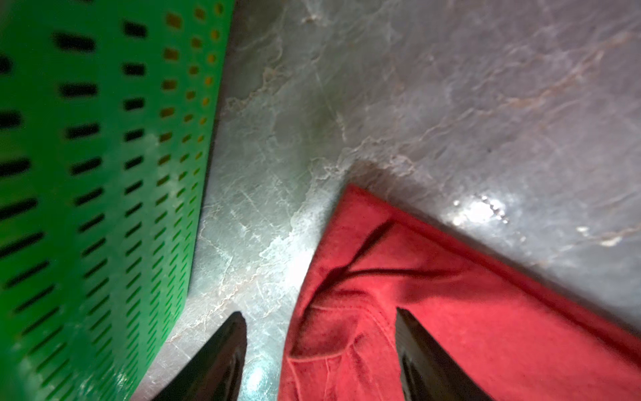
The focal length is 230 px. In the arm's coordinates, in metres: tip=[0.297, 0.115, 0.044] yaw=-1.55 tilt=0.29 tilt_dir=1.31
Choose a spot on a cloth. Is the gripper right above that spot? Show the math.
Cloth: pixel (535, 348)
Spot straight below the gripper: (332, 279)
Offset right in the picture ≈ 0.097 m
Offset up in the picture ≈ -0.016 m
Picture right, in the arm's axes = (cos(yaw), sin(yaw)) = (cos(-1.55), sin(-1.55)) = (0.021, -1.000)
Picture up, in the arm's axes = (-sin(yaw), cos(yaw)) = (1.000, 0.021)
Move = offset right · picture right + offset up · picture up = 0.097 · (0.021, -1.000) + (-0.016) · (1.000, 0.021) = (-0.014, -0.097) m
Goal = tip + move = (0.297, 0.115) + (-0.014, -0.097) = (0.283, 0.018) m
Length of the move = √((-0.014)² + (-0.097)²) = 0.098 m
Lined up (within 0.02 m)? 0.098 ≥ 0.02, so no
